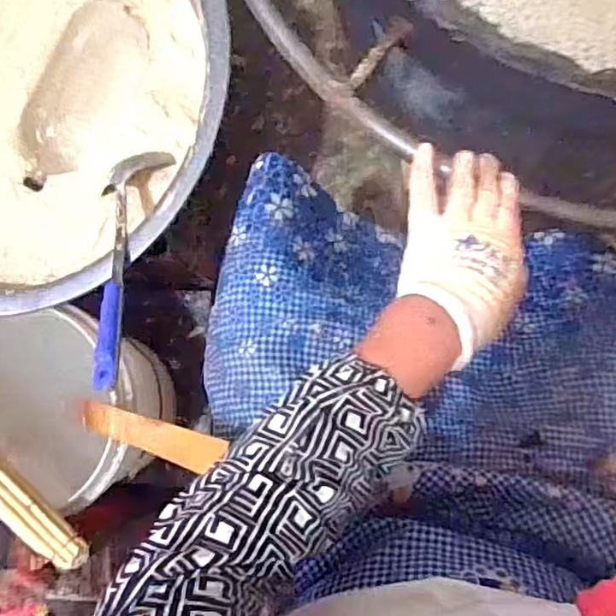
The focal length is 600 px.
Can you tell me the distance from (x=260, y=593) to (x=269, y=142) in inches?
35.09

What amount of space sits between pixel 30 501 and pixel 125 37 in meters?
0.565

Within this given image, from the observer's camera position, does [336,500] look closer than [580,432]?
Yes

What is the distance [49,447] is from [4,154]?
0.372 metres

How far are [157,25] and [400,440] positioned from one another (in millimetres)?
635

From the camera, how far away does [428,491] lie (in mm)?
455

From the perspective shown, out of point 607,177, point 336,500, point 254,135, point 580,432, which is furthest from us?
point 254,135

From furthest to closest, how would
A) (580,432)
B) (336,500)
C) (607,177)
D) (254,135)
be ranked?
(254,135) → (607,177) → (580,432) → (336,500)

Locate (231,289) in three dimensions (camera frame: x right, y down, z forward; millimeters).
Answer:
(-67, -11, 524)

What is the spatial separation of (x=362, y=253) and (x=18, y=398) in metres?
0.452

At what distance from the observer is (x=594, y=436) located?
489 millimetres

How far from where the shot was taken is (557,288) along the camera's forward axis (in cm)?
61.5

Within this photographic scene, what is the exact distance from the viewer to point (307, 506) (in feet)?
1.115

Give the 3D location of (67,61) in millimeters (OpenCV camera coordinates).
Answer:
(-299, -296, 782)

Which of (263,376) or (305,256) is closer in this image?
(263,376)

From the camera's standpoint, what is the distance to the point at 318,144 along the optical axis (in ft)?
3.505

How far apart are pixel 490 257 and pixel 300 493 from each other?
218mm

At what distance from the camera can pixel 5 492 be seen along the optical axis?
61.1cm

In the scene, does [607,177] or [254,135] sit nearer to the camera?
[607,177]

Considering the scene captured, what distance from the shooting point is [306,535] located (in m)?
0.341

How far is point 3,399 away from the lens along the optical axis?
2.318 ft

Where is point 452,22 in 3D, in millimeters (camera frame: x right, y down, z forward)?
(108, -210, 493)

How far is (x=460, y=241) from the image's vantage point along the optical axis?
441 millimetres
